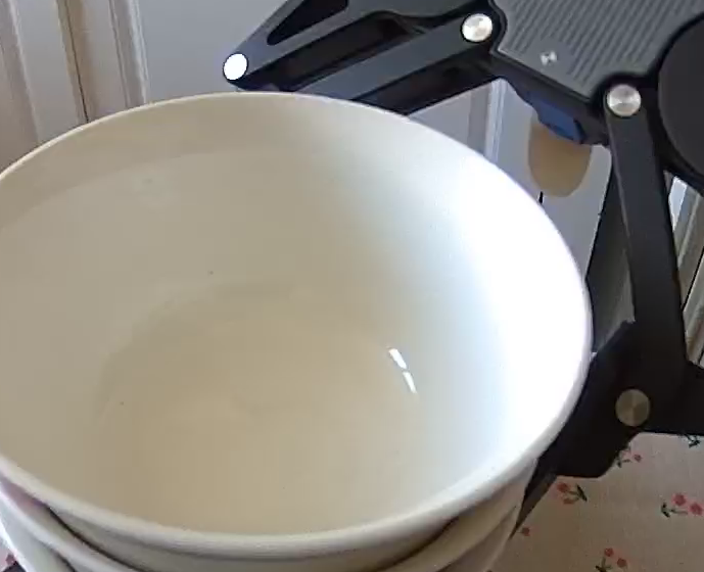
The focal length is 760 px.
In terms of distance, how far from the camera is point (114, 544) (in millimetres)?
90

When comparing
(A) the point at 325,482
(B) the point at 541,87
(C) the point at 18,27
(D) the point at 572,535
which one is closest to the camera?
(A) the point at 325,482

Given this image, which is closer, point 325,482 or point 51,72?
point 325,482

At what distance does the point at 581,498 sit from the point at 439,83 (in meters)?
0.177

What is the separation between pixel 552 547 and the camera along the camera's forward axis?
0.259 metres

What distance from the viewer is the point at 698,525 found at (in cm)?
26.5

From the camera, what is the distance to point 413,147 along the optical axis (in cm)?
15.4

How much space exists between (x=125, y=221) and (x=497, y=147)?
794mm

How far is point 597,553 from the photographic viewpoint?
0.257 metres

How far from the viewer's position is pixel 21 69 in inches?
35.65

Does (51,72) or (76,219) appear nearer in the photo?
(76,219)

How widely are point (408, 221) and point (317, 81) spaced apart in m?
0.053

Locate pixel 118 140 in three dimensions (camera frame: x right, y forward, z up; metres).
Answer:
(-0.047, 0.148, 0.030)

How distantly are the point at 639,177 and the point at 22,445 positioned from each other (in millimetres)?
124

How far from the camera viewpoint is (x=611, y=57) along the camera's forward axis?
150 millimetres

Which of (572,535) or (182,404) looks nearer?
(182,404)

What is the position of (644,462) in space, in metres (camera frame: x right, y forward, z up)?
(0.121, 0.291, -0.068)

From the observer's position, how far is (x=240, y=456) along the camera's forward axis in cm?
13.8

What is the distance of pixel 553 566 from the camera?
0.252 metres

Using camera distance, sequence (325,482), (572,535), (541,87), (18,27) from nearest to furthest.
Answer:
(325,482), (541,87), (572,535), (18,27)

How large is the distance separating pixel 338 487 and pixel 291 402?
2.2 cm

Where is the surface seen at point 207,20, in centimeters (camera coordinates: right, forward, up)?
(-16.1, 84.9, 31.5)

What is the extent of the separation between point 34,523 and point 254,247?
0.274 ft
